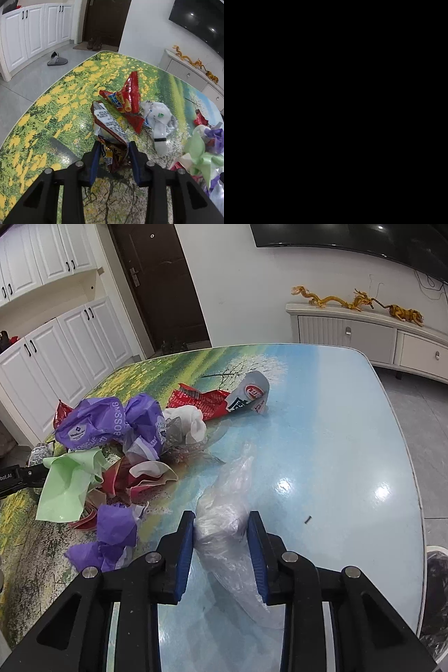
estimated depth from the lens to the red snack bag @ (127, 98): 151 mm.
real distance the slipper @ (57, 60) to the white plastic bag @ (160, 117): 1392 mm.
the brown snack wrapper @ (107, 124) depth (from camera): 111 mm.
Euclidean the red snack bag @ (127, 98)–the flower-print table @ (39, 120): 151 mm.
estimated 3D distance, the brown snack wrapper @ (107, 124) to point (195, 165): 139 mm.
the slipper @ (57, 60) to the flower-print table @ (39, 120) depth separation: 950 mm.
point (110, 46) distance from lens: 1799 mm.
